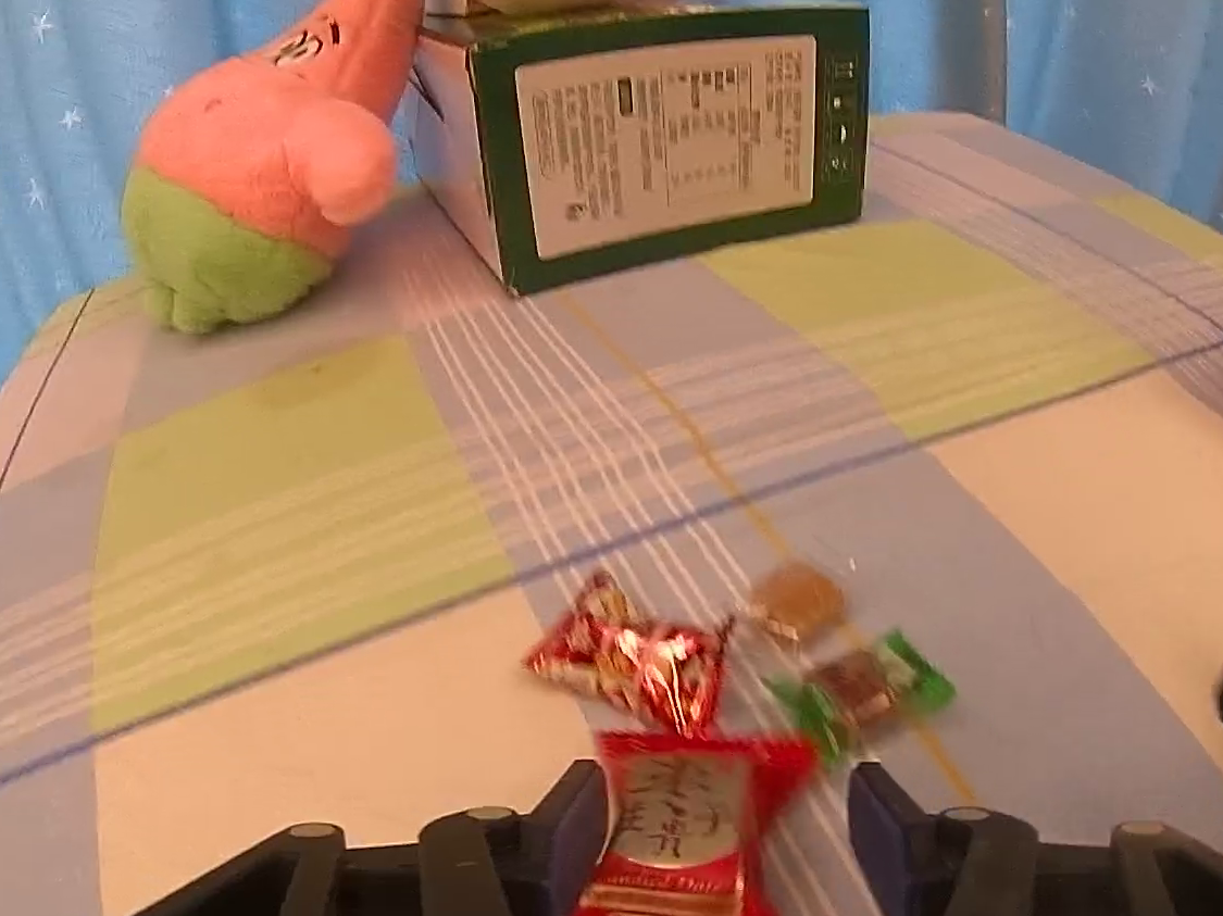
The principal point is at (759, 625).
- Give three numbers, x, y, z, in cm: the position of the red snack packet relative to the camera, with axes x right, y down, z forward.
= (-0.8, 4.9, 13.8)
